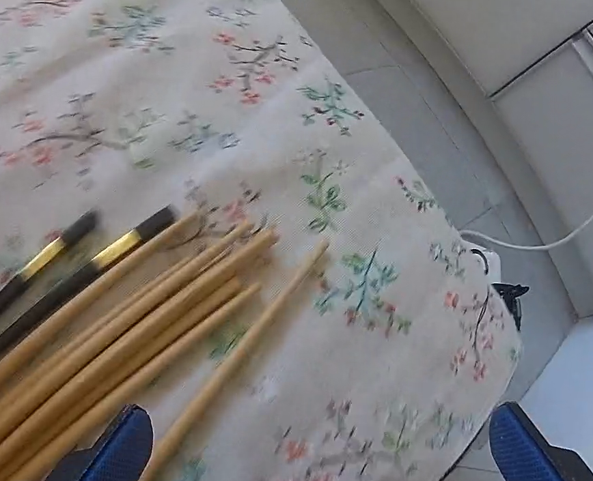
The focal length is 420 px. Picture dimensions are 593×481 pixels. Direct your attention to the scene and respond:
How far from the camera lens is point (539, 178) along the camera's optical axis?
593mm

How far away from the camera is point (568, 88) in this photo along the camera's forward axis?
482 mm

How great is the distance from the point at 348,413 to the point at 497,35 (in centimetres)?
60.6

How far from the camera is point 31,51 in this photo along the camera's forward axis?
187 mm

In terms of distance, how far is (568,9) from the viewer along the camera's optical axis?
0.425 meters

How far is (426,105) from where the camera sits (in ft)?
2.218

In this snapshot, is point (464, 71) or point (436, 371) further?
point (464, 71)

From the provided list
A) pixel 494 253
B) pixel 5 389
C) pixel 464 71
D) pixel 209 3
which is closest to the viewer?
pixel 5 389

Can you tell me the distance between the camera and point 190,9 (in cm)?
23.2

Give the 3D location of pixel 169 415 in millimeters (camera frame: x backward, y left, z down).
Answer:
(-158, 54, 71)

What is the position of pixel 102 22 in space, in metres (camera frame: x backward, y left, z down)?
(-0.206, 0.115, -0.132)

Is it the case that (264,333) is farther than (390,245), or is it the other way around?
(390,245)

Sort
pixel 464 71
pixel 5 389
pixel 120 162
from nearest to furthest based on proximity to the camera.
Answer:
pixel 5 389
pixel 120 162
pixel 464 71

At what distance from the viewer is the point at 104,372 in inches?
5.89

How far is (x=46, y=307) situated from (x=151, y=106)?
11.1 centimetres

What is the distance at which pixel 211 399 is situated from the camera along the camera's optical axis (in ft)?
0.546

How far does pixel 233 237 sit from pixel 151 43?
0.420ft

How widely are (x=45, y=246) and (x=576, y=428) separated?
0.580 m

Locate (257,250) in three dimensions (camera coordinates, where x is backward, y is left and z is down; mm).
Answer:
(-191, 17, 4)

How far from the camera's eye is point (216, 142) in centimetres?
20.7

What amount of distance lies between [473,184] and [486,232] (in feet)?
0.281

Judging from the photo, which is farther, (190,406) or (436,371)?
(436,371)

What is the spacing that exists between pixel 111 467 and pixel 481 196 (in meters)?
0.680
